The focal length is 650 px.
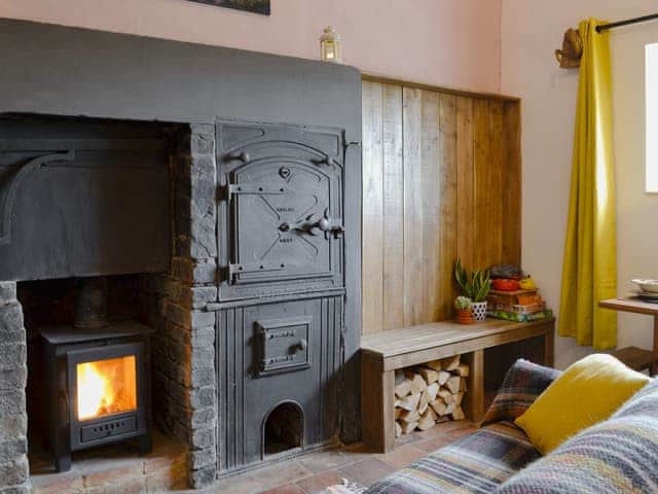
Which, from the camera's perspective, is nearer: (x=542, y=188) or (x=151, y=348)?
(x=151, y=348)

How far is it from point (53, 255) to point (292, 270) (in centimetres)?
102

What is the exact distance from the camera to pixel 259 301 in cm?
293

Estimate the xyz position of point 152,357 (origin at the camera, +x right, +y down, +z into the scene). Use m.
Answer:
(-0.84, 0.53, 3.11)

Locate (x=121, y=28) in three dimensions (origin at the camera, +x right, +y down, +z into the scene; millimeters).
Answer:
(-882, -930, 2768)

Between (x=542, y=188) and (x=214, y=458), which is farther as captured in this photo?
(x=542, y=188)

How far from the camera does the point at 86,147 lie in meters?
2.59

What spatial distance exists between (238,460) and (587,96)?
8.83 ft

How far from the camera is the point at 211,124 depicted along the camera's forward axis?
274 cm

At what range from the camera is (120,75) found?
2506 millimetres

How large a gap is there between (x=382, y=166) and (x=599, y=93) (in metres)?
1.27

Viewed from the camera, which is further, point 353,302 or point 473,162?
point 473,162

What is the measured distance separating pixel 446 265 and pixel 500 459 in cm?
204

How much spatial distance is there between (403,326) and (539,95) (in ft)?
5.48

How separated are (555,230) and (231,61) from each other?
228 centimetres

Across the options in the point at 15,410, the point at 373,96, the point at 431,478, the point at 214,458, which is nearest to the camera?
the point at 431,478

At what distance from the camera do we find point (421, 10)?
3764 mm

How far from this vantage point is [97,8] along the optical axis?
271 centimetres

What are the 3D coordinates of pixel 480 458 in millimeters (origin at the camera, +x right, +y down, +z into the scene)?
(461, 642, 1976)

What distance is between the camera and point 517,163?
4156mm

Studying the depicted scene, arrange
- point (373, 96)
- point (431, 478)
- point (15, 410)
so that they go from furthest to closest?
point (373, 96)
point (15, 410)
point (431, 478)

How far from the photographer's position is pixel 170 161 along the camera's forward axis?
2859 mm

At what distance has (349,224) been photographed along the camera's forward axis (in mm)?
3209
